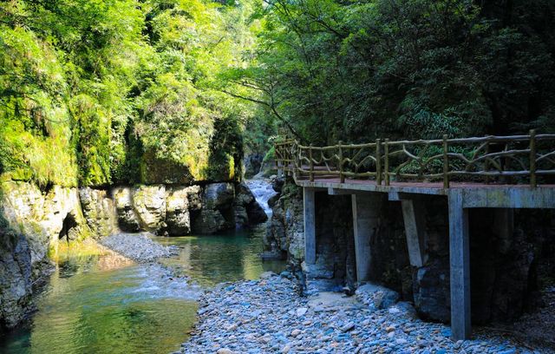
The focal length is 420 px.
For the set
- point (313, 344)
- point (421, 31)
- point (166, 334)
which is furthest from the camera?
point (421, 31)

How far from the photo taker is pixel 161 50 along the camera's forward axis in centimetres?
2664

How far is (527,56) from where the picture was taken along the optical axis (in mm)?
10742

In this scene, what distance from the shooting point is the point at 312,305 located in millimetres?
10102

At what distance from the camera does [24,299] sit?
10.3 metres

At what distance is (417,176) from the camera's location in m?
8.40

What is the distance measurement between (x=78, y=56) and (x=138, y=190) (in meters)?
7.22

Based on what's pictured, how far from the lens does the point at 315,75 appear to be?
52.0 ft

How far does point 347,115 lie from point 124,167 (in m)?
14.2

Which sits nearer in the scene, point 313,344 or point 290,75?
point 313,344

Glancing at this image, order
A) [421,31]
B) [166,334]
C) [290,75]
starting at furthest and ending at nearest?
[290,75]
[421,31]
[166,334]

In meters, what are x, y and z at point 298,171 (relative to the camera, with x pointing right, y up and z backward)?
(0.68, 0.18, -13.59)

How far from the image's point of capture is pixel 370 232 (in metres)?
10.7

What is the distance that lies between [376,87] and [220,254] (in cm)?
992

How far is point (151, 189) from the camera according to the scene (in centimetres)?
2288

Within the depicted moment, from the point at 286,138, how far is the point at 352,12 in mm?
7634

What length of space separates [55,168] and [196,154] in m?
8.24

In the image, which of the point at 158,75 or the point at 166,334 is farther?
the point at 158,75

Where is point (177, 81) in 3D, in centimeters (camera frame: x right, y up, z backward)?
(-582, 556, -2452)

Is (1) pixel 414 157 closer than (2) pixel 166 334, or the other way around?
(1) pixel 414 157

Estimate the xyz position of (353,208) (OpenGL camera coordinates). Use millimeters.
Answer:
(1949, -813, -10844)

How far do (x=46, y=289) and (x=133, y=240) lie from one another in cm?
706

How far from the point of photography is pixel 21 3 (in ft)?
45.7
